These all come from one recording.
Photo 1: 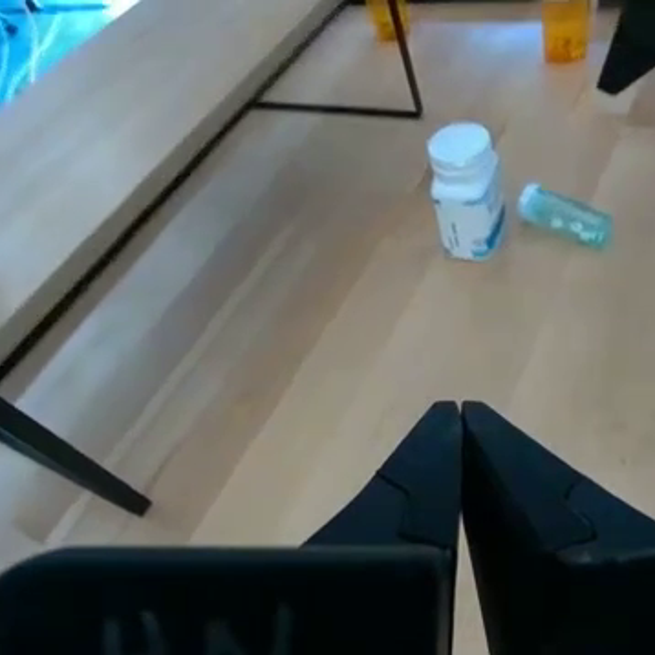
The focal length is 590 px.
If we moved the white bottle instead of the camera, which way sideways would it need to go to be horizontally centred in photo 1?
Left.
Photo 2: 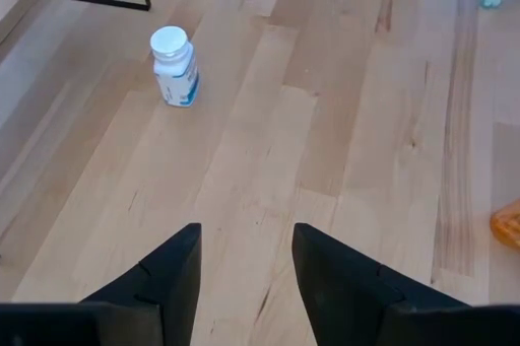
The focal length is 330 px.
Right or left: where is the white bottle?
Left.
